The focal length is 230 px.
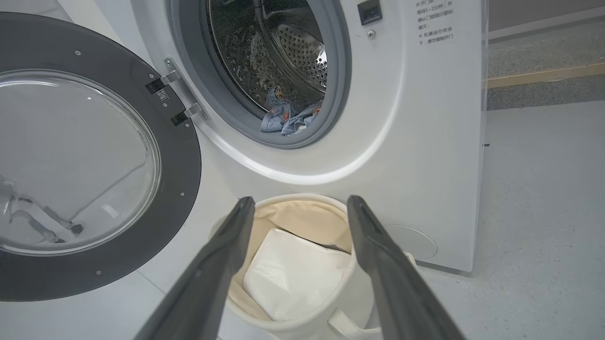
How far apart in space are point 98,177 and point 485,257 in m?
0.765

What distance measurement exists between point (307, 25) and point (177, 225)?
62.5 cm

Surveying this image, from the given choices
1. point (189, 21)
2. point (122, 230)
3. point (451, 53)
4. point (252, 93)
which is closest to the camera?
point (451, 53)

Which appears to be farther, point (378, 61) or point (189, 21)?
point (189, 21)

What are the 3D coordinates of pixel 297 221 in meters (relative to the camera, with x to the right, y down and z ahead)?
(-0.009, 0.122, 0.536)

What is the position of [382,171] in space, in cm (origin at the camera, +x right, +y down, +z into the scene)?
(12.5, 0.4, 35.6)

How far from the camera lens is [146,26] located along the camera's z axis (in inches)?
16.69

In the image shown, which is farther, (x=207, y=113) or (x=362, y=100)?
(x=207, y=113)

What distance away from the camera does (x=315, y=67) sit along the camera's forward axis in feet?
2.366

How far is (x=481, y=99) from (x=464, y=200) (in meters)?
0.150

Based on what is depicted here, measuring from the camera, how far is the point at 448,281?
1.467 ft

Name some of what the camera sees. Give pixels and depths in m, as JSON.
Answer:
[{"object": "drum", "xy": [292, 47], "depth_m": 0.711}, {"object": "grey gasket", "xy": [337, 94], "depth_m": 0.327}, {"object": "washing machine", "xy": [425, 141], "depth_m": 0.289}]

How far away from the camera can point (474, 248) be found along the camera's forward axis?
1.223 feet

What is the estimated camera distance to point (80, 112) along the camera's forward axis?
15.26 inches

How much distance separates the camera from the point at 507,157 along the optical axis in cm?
61.2

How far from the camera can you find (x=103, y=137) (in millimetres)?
415

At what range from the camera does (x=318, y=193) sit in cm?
48.6

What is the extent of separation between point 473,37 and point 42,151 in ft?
2.013
